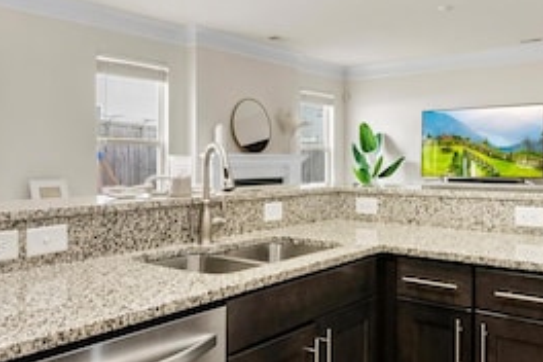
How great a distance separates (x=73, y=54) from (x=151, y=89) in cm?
102

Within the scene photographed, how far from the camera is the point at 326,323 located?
6.45 feet

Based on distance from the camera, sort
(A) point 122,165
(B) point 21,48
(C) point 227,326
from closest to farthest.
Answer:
(C) point 227,326 < (B) point 21,48 < (A) point 122,165

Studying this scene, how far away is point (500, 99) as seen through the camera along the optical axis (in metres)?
7.28

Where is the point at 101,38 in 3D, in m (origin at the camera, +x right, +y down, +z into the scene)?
(-1.64, -1.40, 5.42)

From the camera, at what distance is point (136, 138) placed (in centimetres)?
589

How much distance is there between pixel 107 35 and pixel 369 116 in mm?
4468

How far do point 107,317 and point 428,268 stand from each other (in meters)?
1.28

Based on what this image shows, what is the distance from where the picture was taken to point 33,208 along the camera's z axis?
1811mm

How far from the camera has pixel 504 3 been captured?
16.5 feet

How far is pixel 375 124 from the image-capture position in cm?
854

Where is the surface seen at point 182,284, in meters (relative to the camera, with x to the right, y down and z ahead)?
(-0.25, 0.29, 1.61)

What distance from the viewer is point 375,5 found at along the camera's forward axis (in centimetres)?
516

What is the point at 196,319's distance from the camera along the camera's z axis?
1.49 m

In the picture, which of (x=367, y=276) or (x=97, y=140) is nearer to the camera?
(x=367, y=276)

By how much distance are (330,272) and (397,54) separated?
6.15 metres

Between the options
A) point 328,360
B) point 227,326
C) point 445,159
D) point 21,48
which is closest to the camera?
point 227,326

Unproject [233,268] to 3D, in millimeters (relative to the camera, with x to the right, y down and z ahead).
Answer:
(-146, 342, 2216)

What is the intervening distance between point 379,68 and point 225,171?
6.59 m

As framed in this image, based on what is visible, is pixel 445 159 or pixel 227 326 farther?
pixel 445 159

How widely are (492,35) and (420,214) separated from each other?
14.3ft

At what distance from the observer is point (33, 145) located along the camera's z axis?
195 inches
